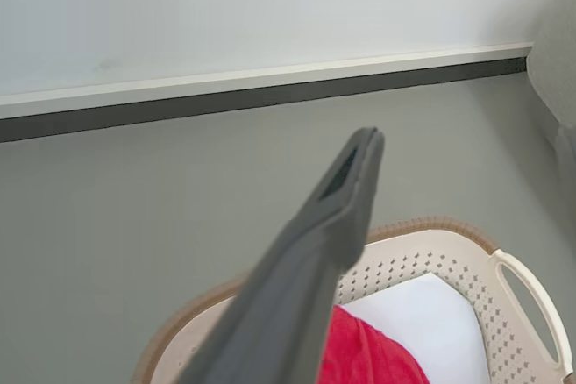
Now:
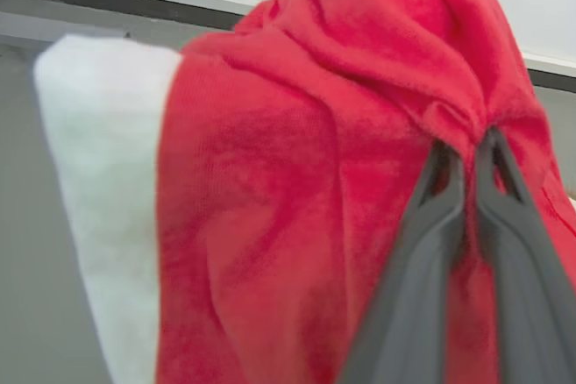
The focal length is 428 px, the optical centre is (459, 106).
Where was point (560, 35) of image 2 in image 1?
[388, 28]
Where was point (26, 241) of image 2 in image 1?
out of view
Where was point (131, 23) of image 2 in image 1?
out of view
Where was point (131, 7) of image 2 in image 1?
out of view
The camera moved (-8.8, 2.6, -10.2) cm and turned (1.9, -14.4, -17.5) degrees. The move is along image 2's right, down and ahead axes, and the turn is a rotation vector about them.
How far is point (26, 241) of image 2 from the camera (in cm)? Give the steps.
Match in image 1: out of view, so can't triangulate
Estimated depth ≈ 44.0 cm
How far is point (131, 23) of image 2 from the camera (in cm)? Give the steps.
Match in image 1: out of view, so can't triangulate
Estimated depth ≈ 65.9 cm
